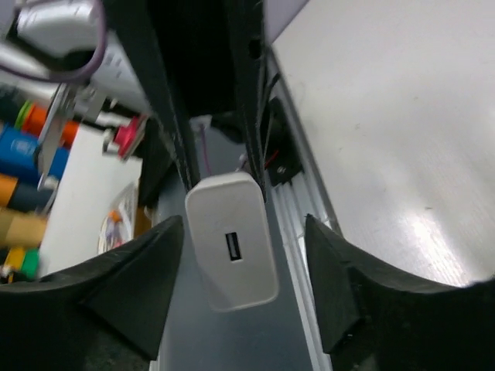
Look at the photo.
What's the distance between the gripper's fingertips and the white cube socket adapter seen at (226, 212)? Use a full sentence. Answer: The Euclidean distance from the gripper fingertips to the white cube socket adapter is 28 mm.
